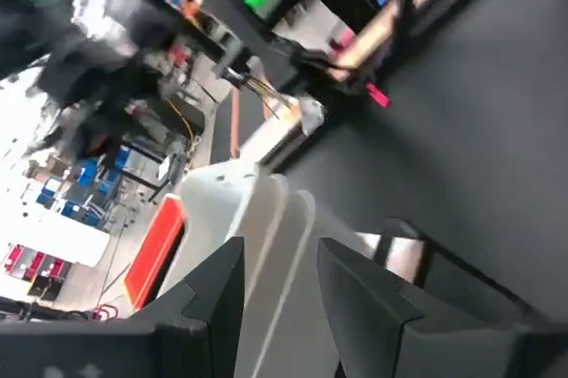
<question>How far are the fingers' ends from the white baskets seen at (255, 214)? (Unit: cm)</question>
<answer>6.9 centimeters</answer>
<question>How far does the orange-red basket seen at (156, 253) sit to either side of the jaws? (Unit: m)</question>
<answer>0.151 meters to the left</answer>
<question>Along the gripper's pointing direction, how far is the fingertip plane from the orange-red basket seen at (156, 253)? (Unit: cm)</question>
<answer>34.3 centimeters</answer>
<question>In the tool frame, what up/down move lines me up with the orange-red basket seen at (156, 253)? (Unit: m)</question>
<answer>0.200 meters down</answer>
